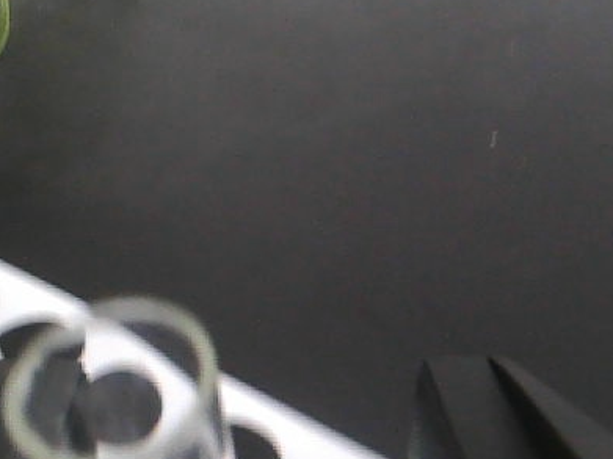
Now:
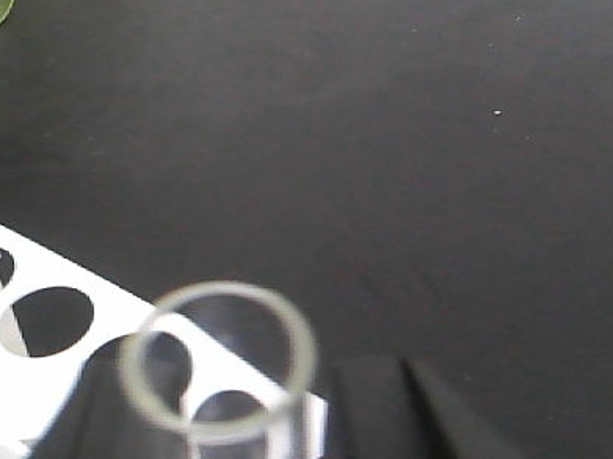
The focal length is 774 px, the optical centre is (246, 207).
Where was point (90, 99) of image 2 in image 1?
[82, 133]
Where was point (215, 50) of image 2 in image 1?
[208, 84]
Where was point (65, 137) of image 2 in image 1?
[56, 170]
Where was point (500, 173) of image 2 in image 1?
[501, 198]
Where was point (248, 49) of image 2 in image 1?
[241, 82]
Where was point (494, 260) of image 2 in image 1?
[498, 285]
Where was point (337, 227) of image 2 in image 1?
[336, 254]
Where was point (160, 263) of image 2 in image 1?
[154, 293]
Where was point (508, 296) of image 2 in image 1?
[515, 321]
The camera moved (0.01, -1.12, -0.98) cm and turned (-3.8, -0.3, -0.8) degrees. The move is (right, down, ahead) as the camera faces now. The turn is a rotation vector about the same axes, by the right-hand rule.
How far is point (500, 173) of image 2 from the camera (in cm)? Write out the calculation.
Match in image 1: (501, 198)
Lens distortion: small
With the camera's turn undone = (501, 198) rotated by (3.8, 0.3, 0.8) degrees = (507, 150)
Disparity in y = 150 − 173 = -23 px
Pixels from centre = 150 − 207 = -57 px
Depth = (focal length × move down − pixels from centre × move ahead) / disparity = (774 × (-1.12) − (-57) × (-0.98)) / (-23) = (-866.88 − 55.86) / (-23) = -922.74 / (-23) = 40.1 cm
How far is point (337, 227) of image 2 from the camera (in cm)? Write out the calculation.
Match in image 1: (336, 254)
Lens distortion: small
With the camera's turn undone = (336, 254) rotated by (3.8, 0.3, 0.8) degrees = (340, 204)
Disparity in y = 204 − 227 = -23 px
Pixels from centre = 204 − 207 = -3 px
Depth = (focal length × move down − pixels from centre × move ahead) / disparity = (774 × (-1.12) − (-3) × (-0.98)) / (-23) = (-866.88 − 2.94) / (-23) = -869.82 / (-23) = 37.8 cm
